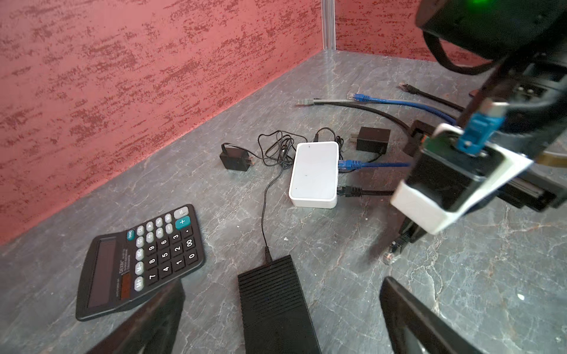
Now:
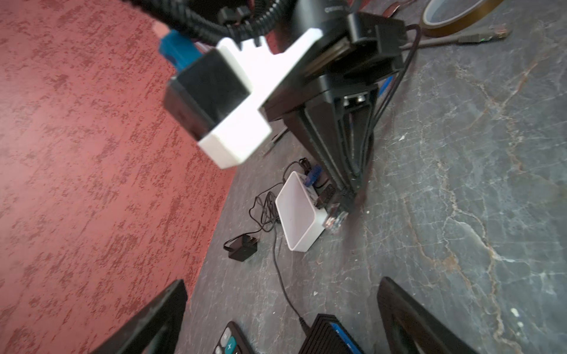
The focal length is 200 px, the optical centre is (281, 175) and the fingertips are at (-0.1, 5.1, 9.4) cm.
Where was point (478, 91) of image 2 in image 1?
[503, 209]
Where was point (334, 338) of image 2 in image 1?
[293, 279]
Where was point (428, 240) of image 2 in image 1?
[399, 269]
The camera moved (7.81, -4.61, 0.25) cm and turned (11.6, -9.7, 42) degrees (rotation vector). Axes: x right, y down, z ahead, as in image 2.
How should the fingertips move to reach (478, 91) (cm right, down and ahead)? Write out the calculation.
Match in image 1: (503, 209)
Lens distortion: small
Without the rotation = (503, 209) rotated by (-11.6, 9.7, -42) degrees = (555, 54)
Shift in x = 555 - 478 = 77 px
Pixels from centre = 555 - 281 = 274 px
Depth = (focal length · move right - pixels from centre · move ahead) / shift = (200 · 7.81 - 274 · 0.25) / 77 = (1562 - 68.5) / 77 = 1493.5 / 77 = 19.4 cm
Right of the camera ≈ 19.2 cm
Down from the camera ≈ -7.7 cm
Offset = (right, down, depth) - fingertips = (19.2, -7.7, 19.4) - (-0.1, 5.1, 9.4) = (19.3, -12.8, 10.0) cm
If I closed now, would that point be between the fingertips? no
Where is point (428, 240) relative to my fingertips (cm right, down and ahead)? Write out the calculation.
Match in image 1: (399, 269)
Lens distortion: small, but non-square pixels can throw off triangulation
Depth by eye ≈ 18.0 cm
Right of the camera ≈ 13.3 cm
Down from the camera ≈ 5.5 cm
Offset = (right, down, depth) - fingertips = (13.3, 5.5, 18.0) - (-0.1, 5.1, 9.4) = (13.4, 0.4, 8.6) cm
If I closed now, would that point be between the fingertips? no
